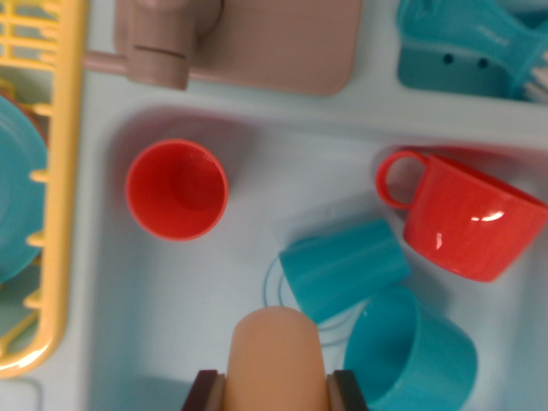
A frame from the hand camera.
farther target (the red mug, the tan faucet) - The red mug
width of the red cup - 4.1 centimeters
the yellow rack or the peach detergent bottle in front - The peach detergent bottle
